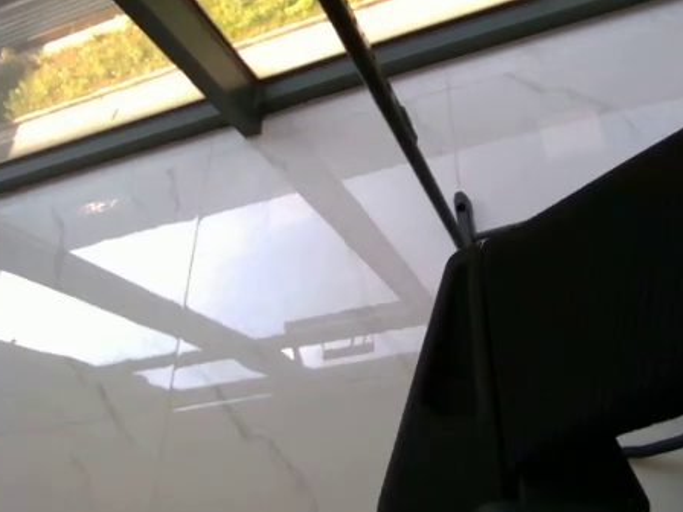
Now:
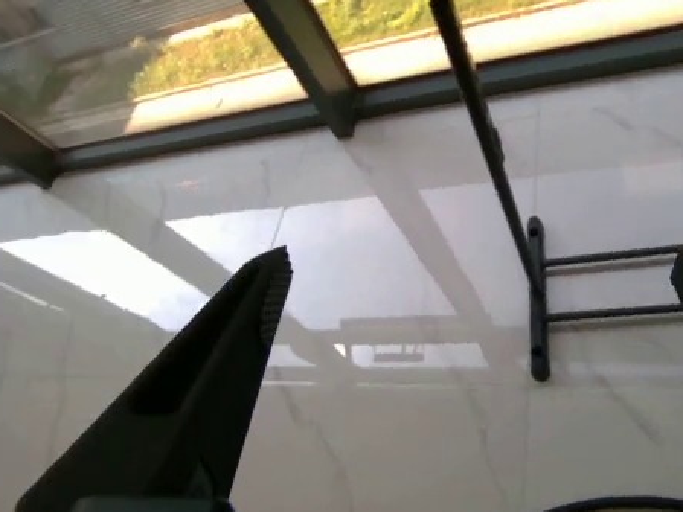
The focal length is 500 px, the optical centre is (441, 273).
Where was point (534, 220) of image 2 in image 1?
[460, 195]
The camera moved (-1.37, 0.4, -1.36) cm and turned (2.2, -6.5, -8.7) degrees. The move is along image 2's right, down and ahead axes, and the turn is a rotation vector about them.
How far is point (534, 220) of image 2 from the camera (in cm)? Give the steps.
In image 1: (460, 195)
Lens distortion: small
With the camera's turn undone = (460, 195) rotated by (-2.2, 6.5, 8.7) degrees = (527, 222)
Shift in x = 527 - 534 = -7 px, too small to triangulate
Depth ≈ 89.5 cm
